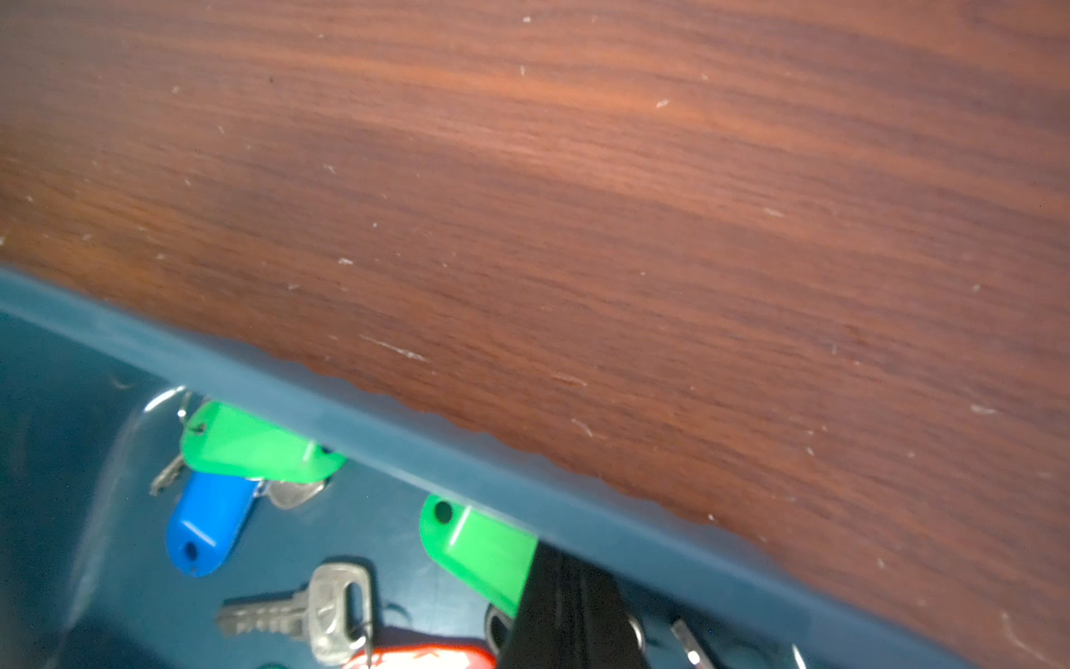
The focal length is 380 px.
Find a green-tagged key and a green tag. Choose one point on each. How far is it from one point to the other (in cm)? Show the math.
Green-tagged key: pixel (236, 444), depth ≈ 11.4 cm
Green tag: pixel (481, 549), depth ≈ 10.0 cm
Difference across the image ≈ 8.0 cm
Depth difference = 11.4 − 10.0 = 1.4 cm
Distance = √(difference across the image² + depth difference²) = √(8.0² + 1.4²) = 8.1 cm
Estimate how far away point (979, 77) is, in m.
0.11
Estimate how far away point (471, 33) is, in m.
0.14
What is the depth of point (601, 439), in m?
0.11
